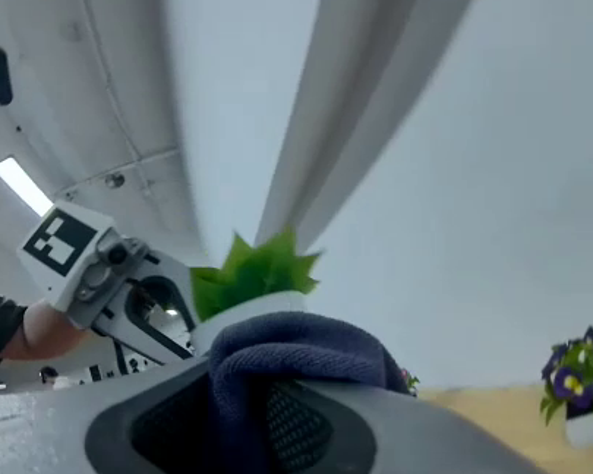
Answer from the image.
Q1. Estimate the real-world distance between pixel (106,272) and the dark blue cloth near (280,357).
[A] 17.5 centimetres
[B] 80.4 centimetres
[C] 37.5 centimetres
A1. A

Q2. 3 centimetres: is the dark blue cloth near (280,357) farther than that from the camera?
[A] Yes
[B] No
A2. A

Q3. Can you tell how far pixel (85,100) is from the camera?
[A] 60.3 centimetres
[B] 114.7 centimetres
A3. B

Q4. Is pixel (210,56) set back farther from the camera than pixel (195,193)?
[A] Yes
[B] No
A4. B

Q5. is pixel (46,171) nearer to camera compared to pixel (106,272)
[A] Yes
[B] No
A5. B

